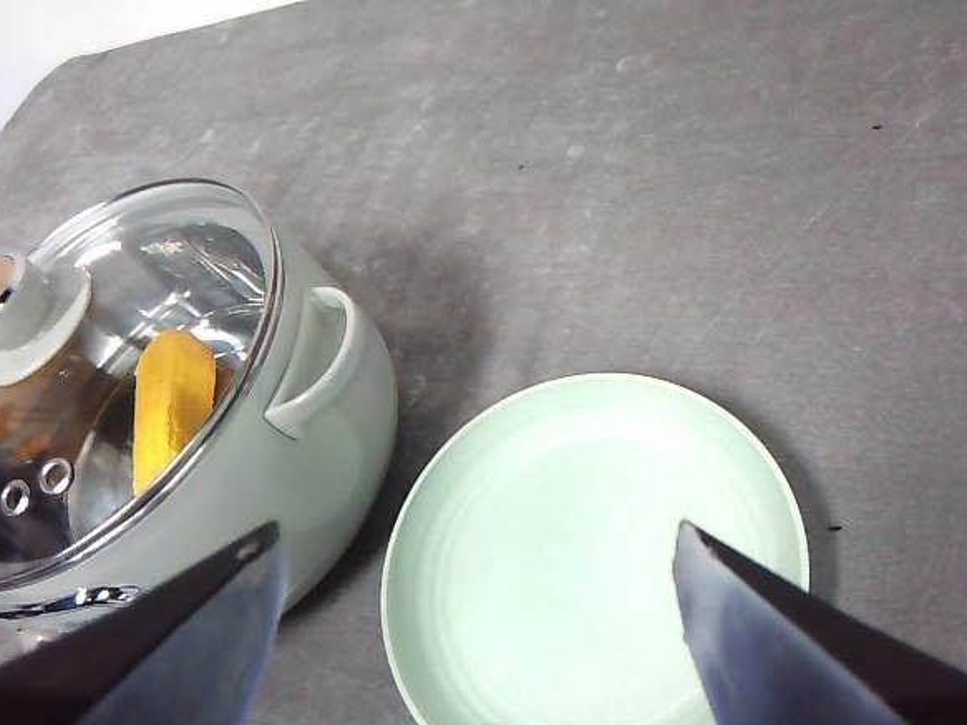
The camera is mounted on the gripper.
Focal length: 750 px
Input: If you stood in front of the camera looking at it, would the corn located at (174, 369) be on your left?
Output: no
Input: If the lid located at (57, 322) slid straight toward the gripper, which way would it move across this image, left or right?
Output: right
